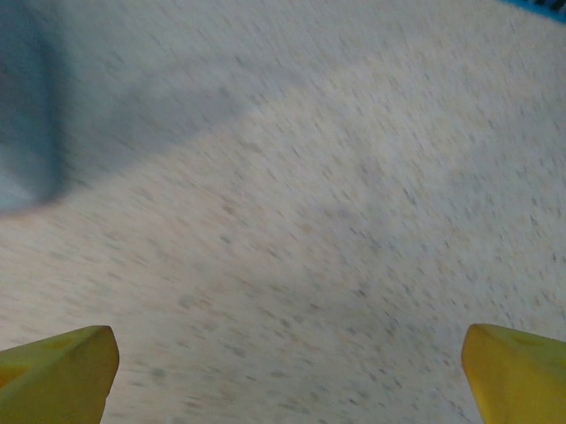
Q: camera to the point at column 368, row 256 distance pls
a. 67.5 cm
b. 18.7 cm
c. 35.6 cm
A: b. 18.7 cm
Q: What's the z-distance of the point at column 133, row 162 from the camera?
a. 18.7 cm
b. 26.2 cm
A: a. 18.7 cm
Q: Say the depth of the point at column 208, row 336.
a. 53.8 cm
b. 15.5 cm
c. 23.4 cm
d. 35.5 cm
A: b. 15.5 cm
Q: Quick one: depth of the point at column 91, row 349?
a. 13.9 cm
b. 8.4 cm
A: b. 8.4 cm
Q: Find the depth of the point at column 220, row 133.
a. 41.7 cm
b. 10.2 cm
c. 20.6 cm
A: c. 20.6 cm
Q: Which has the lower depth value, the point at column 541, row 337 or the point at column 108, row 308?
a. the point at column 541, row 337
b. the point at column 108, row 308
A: a. the point at column 541, row 337
